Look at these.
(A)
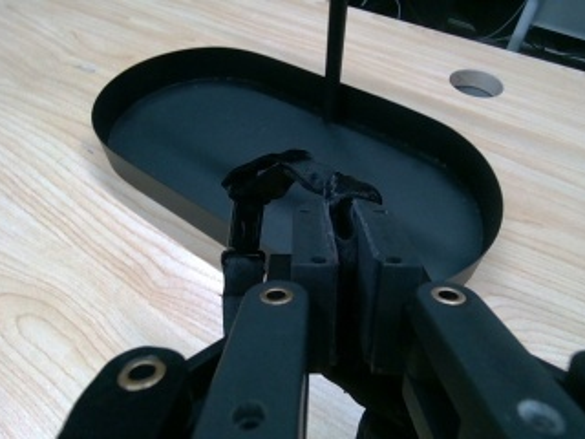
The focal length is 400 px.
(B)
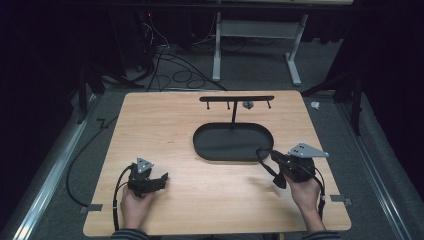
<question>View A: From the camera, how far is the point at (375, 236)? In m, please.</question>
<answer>0.085</answer>
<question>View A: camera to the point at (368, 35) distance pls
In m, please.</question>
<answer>0.427</answer>
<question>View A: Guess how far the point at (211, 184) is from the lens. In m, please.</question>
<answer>0.275</answer>
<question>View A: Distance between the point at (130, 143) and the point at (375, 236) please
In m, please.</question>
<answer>0.267</answer>
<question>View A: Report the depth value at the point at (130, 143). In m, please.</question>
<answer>0.304</answer>
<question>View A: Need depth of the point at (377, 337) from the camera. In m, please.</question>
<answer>0.078</answer>
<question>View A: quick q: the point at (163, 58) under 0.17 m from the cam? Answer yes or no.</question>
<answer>no</answer>
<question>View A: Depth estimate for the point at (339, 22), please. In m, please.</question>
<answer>0.255</answer>
